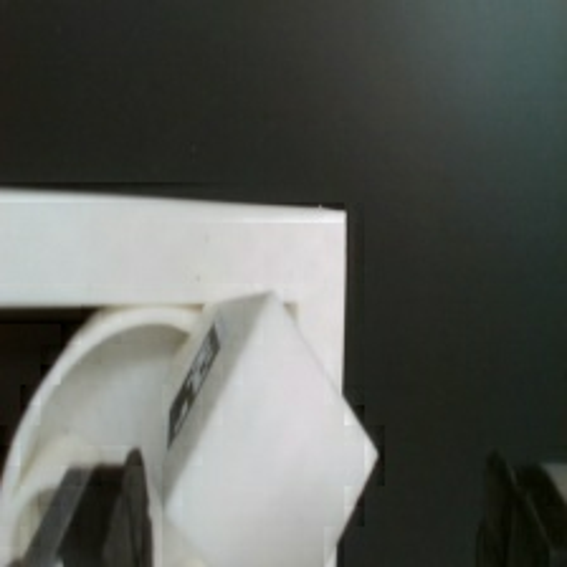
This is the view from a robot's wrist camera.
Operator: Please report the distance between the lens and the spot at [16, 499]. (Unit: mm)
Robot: I'd estimate 136mm.
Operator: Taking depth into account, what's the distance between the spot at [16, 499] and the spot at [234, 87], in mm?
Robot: I'd say 118mm.
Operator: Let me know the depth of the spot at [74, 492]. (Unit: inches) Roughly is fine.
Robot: 3in or so.
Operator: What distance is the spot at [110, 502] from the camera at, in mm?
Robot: Looks like 73mm.
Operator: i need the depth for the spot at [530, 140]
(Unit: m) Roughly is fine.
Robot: The depth is 0.22m.
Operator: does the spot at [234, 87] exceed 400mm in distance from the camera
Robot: no
